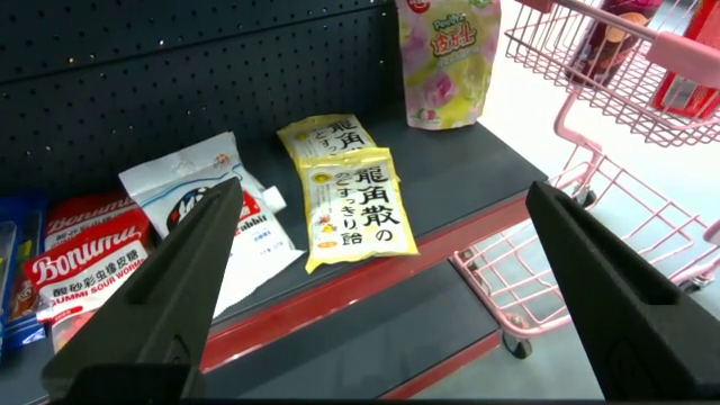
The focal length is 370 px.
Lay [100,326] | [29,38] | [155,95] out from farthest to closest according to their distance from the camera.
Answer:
[155,95]
[29,38]
[100,326]

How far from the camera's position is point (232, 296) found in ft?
1.310

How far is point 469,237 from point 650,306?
436 mm

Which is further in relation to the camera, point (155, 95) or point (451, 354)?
point (451, 354)

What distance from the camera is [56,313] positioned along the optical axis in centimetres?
36.5

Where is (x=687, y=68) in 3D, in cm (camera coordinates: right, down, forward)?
(33.5, -14.6, 37.3)

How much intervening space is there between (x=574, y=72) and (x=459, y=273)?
501 millimetres

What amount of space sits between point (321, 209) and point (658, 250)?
48.00 inches

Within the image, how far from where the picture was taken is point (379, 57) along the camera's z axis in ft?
1.988

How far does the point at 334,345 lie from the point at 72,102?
0.600 m

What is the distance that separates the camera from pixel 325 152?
548 mm

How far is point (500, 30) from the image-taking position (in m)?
0.592

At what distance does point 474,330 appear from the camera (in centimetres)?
79.4

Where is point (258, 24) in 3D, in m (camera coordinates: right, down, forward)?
(-0.133, -0.247, 0.484)

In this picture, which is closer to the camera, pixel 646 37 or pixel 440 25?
pixel 646 37

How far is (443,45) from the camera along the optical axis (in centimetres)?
55.3

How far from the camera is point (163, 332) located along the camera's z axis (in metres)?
0.075

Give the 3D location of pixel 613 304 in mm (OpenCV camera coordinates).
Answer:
(58, 21, 84)

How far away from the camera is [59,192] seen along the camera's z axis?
0.503 metres

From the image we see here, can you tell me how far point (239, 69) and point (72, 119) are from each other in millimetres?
214

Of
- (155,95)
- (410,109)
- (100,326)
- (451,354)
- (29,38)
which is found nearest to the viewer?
(100,326)

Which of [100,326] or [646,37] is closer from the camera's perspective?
[100,326]

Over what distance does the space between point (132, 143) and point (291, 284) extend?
31.2 centimetres
